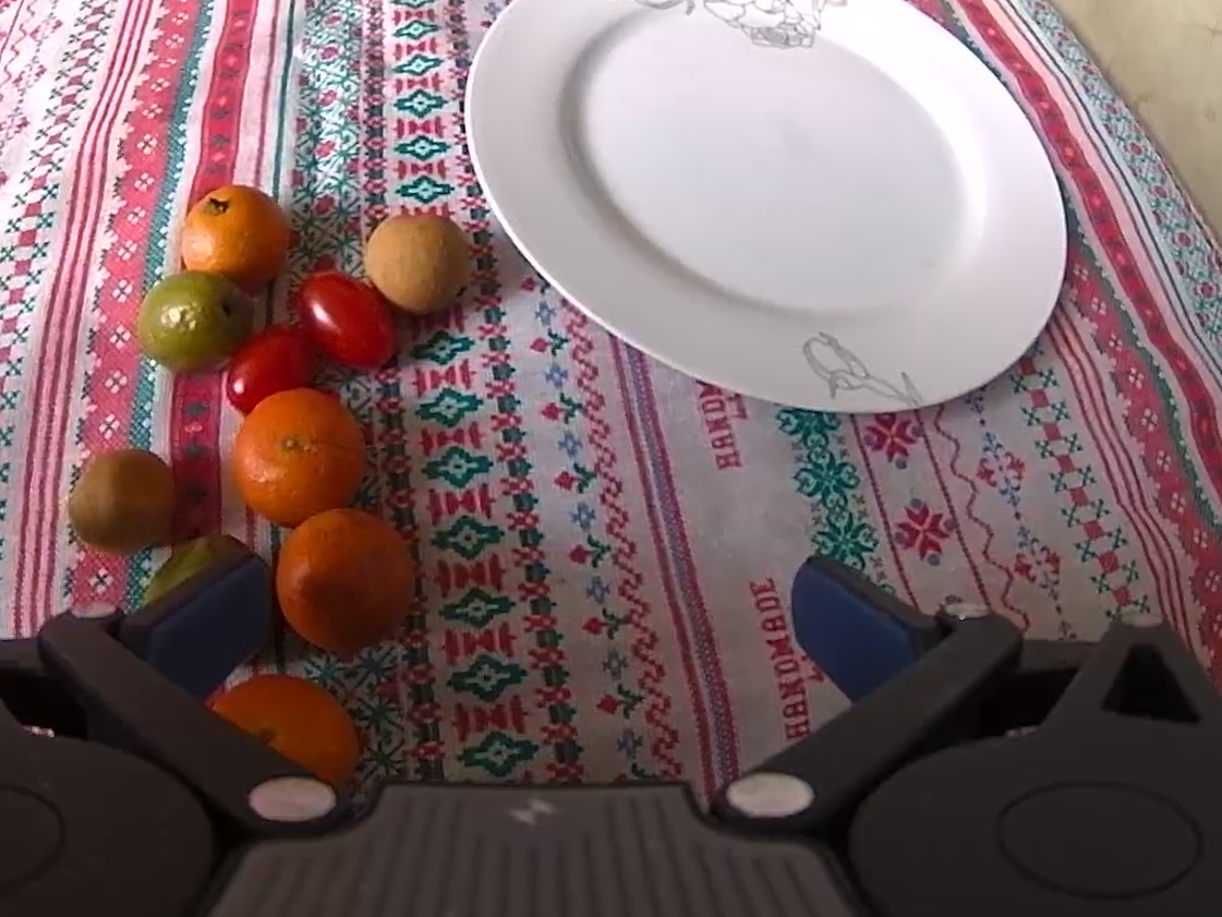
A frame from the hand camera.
The gripper is over the tan fruit near <416, 254> and must go to the brown kiwi-like fruit near <125, 491>. Which way across the image should it move, right or left?

Left

Is less or more of the tan fruit near <416, 254> found on the photo's left half than on its right half?

More

